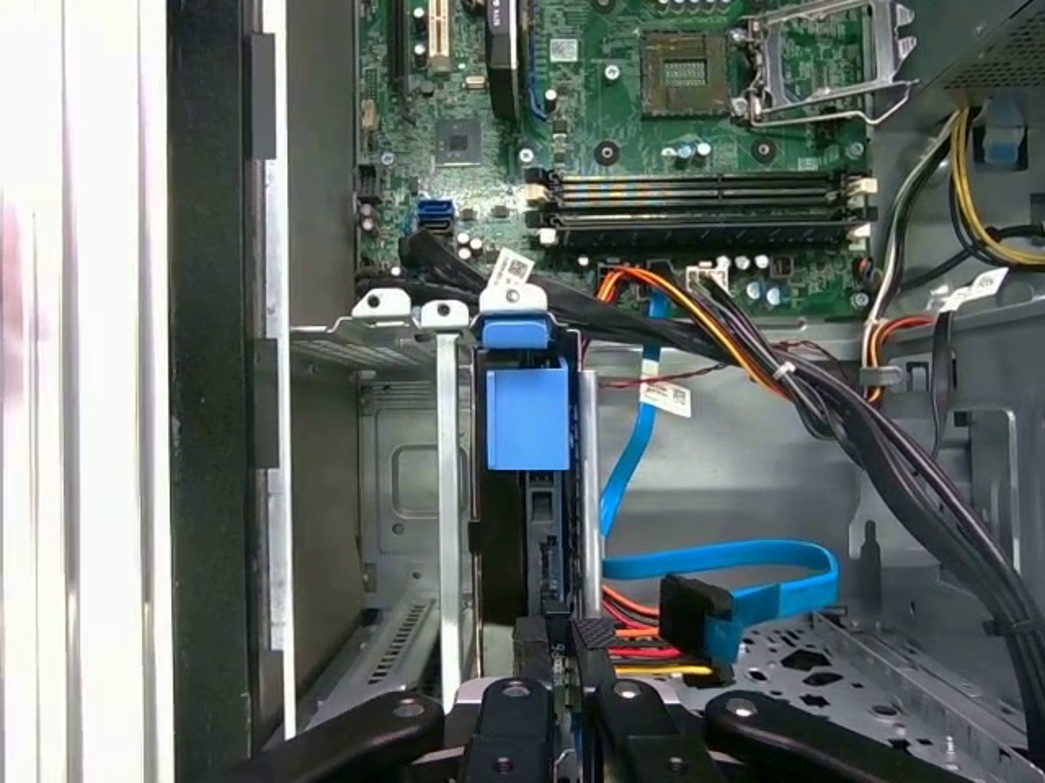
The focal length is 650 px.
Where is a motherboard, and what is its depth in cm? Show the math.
Position in the image: (575, 134)
Opposite edges: (359, 149), (868, 160)
Apparent span = √((868 - 359)² + (160 - 149)²) = 509 px
Physical span ≈ 24.6 cm
Depth = focal length × physical span / apparent span = 650 × 24.6 / 509 = 31.4 cm
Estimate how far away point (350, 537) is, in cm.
29.3
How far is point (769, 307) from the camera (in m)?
0.307
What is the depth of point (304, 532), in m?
0.224
